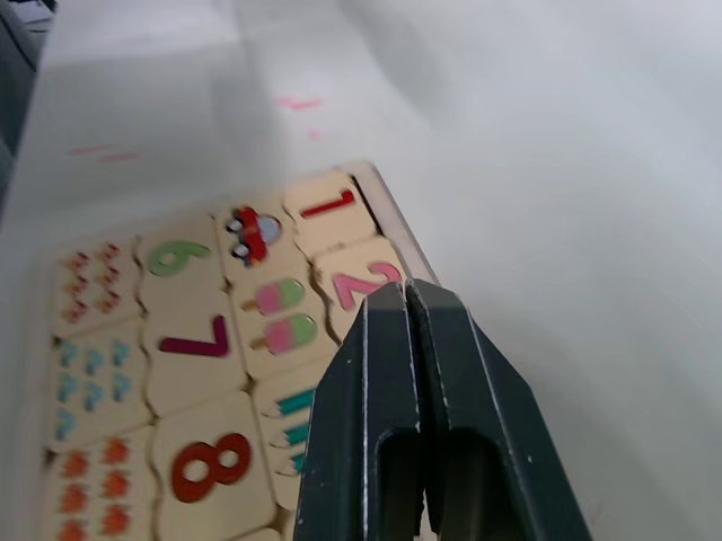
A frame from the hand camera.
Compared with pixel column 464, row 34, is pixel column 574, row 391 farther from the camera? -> no
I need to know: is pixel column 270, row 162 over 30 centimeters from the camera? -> no
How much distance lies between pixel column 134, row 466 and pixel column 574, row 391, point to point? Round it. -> Around 12 centimeters.
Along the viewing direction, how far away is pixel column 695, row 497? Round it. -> 11 centimeters or so.
